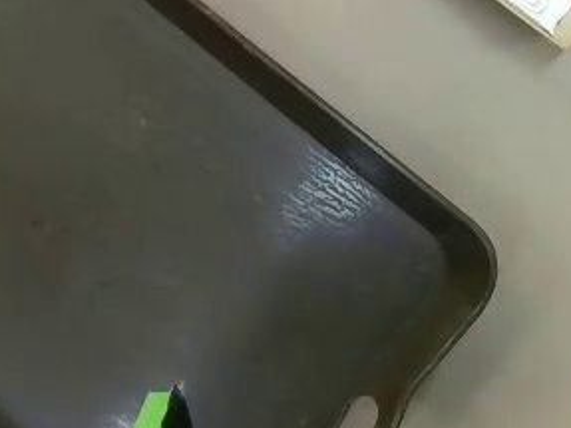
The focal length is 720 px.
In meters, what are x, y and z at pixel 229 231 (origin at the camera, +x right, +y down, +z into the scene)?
(-0.028, 0.009, 0.363)

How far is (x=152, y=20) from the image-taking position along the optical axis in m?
0.357

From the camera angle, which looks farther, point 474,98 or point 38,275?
point 38,275

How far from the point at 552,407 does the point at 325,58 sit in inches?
8.46

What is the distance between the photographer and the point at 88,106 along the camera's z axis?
368 millimetres

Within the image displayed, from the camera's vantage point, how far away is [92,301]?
381 millimetres

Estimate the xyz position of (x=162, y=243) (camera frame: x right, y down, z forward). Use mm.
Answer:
(-64, 16, 370)

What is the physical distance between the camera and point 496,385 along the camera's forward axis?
0.354m

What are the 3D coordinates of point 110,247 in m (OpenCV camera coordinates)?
(-0.093, 0.018, 0.375)

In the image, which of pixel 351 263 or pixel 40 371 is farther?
pixel 40 371

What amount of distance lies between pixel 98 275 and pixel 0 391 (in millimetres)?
103

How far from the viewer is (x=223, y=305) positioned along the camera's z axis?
36.9cm

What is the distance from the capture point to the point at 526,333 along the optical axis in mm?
349

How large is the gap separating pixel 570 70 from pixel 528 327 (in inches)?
5.19

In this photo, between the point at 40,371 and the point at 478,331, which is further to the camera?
the point at 40,371

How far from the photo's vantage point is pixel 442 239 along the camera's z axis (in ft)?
1.134

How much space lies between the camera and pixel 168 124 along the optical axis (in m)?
0.361

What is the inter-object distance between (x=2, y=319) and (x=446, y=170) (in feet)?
0.855

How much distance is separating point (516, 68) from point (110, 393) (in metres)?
0.276

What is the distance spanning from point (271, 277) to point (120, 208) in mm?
87

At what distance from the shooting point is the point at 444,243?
345 millimetres
